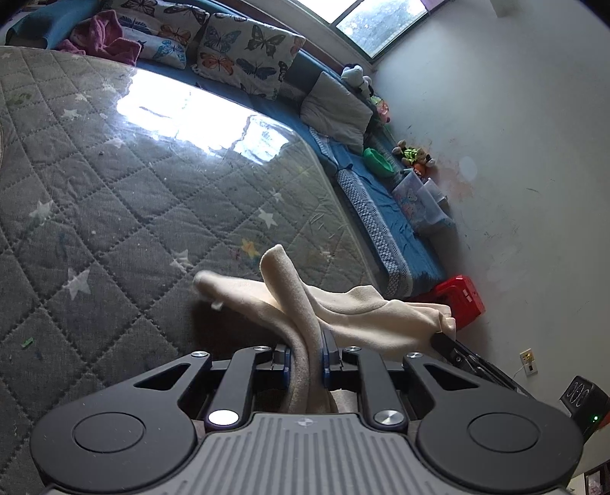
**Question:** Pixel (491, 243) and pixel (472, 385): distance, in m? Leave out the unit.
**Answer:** 1.99

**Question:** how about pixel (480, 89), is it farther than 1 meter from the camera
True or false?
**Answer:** True

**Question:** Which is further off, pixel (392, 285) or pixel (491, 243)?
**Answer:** pixel (491, 243)

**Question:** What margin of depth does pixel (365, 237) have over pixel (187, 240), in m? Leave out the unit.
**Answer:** 1.27

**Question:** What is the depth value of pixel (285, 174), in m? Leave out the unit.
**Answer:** 0.40

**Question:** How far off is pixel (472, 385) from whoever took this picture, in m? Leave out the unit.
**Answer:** 0.07

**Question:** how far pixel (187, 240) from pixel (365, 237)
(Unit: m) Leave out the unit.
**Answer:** 1.34

